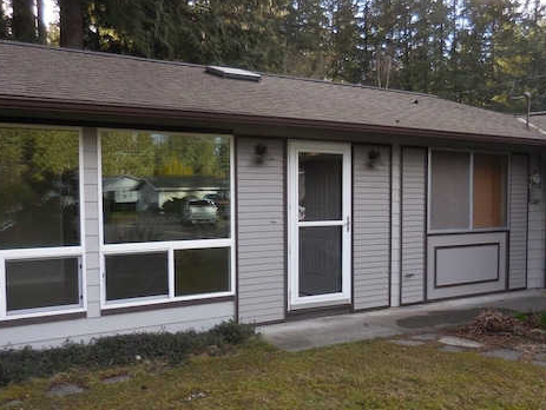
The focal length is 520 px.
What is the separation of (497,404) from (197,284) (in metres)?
3.05

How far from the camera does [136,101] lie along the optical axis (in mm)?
4799

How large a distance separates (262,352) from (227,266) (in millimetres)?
1125

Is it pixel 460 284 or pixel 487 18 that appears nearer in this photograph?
pixel 460 284

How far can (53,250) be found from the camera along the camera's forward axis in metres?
4.70

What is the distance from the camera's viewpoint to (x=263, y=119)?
211 inches

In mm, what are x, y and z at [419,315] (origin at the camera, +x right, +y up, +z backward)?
(1830, -1382, -6396)

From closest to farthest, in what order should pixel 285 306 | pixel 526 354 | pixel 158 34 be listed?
1. pixel 526 354
2. pixel 285 306
3. pixel 158 34

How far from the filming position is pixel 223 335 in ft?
16.9

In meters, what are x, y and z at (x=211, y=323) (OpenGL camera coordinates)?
(-0.65, -1.26, -5.43)

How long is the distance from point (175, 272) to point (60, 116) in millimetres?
1834

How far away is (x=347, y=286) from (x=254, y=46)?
847cm

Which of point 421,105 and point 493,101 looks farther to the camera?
point 493,101

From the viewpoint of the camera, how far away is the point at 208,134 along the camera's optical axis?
5.51 metres

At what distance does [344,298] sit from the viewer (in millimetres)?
6441

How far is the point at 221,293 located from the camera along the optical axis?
18.1 feet

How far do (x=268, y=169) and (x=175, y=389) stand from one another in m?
2.77

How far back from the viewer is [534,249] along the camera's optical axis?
8106 mm

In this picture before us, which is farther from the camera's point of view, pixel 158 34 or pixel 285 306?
pixel 158 34

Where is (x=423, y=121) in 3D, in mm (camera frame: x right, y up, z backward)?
(2014, 1103, -6947)

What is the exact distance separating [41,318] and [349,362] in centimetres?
277

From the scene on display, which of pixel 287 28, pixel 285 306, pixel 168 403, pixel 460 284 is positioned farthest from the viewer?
pixel 287 28

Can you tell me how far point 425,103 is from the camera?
8694 mm
